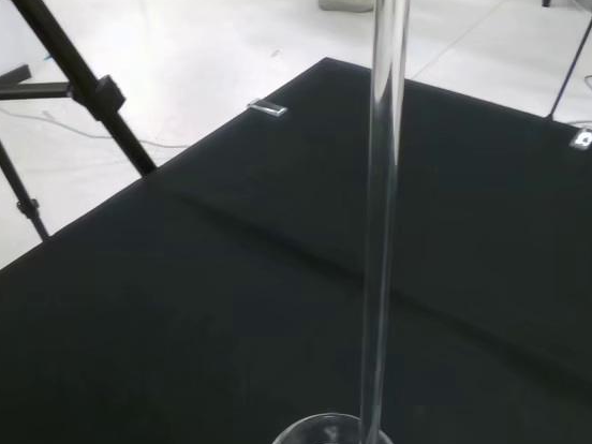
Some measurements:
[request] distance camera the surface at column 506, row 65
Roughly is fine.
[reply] The camera sees the surface at column 506, row 65 at a depth of 2.3m.
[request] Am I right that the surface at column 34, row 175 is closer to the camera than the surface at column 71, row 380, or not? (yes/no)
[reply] no
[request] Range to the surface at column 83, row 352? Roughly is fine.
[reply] Measured from the camera, the surface at column 83, row 352 is 0.5m away.
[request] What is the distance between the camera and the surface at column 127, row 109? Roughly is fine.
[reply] The camera is separated from the surface at column 127, row 109 by 2.1m.
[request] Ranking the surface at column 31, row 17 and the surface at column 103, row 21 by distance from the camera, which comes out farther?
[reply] For the surface at column 31, row 17 versus the surface at column 103, row 21, the deeper object is the surface at column 103, row 21.
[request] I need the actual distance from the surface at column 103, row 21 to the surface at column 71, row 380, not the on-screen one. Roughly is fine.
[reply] The vector from the surface at column 103, row 21 to the surface at column 71, row 380 has a length of 2.4m.
